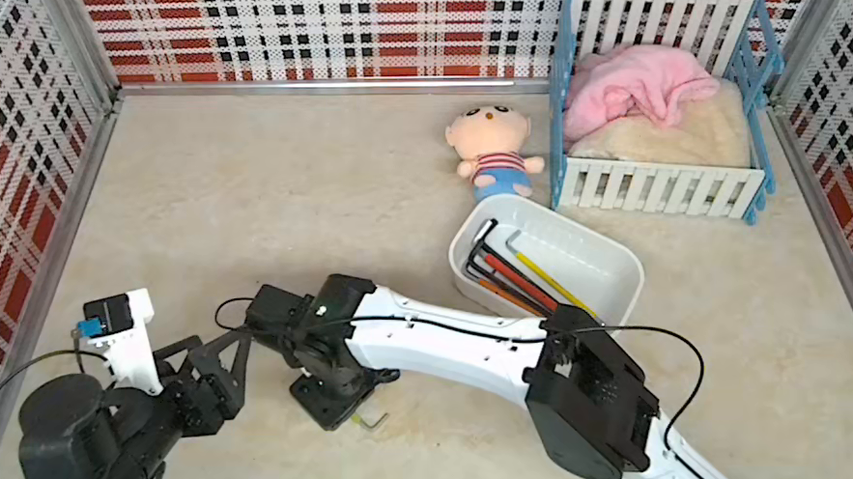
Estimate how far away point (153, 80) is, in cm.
127.9
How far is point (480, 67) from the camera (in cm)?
127.0
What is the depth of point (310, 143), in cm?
115.5
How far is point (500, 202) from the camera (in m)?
1.009
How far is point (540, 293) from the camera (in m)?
0.972
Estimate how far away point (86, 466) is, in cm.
50.6
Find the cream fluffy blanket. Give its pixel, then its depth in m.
(715, 132), 1.059 m
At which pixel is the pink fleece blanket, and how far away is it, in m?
(610, 80), 1.008 m
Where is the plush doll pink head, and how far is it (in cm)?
(491, 140), 106.1 cm
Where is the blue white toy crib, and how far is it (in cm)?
(660, 97), 101.5 cm
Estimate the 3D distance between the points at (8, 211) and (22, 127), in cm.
12.6
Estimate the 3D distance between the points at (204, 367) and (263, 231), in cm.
45.2
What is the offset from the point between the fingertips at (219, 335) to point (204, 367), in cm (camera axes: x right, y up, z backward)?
1.1, -0.5, 9.0
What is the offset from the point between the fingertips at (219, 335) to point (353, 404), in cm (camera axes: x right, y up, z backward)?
12.5, -10.0, -8.9
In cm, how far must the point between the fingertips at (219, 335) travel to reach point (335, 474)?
25.6
